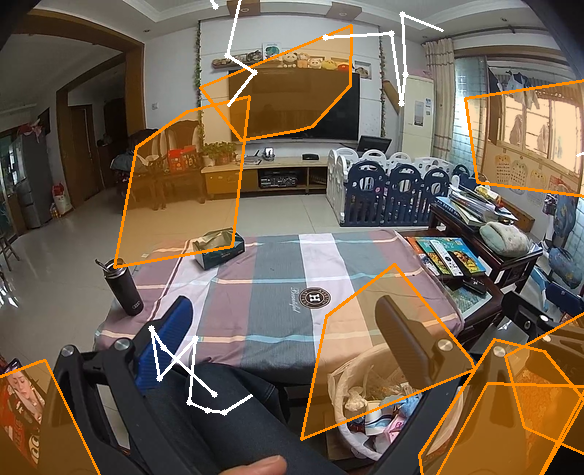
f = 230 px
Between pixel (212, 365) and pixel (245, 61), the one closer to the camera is pixel (212, 365).
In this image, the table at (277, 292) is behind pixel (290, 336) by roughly 12.7 cm.
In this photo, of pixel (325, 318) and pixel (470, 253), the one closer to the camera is pixel (325, 318).
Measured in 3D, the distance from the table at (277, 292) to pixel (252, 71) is 270.9 cm.
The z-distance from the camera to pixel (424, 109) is 209.8 cm.
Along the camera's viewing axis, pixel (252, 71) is 219.6 cm out.
